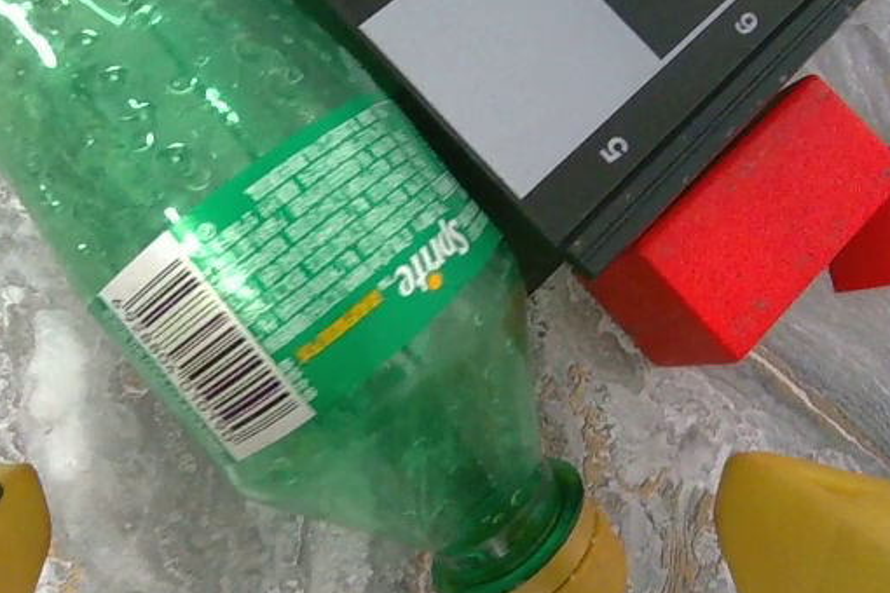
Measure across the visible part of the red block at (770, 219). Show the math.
Actual size ≈ 6.5 cm
Edge pixels: (634, 341), (871, 130)
Size in pixels = √((871 − 634)² + (341 − 130)²) = 317 px
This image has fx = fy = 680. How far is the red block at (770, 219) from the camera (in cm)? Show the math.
Depth = focal length × actual size / size in pixels = 680 × 6.5 / 317 = 13.9 cm
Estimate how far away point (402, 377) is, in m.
0.092
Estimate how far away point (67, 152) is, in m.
0.094
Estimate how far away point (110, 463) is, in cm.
13.4
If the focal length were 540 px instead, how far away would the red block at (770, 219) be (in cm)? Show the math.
Depth = focal length × actual size / size in pixels = 540 × 6.5 / 317 = 11.1 cm
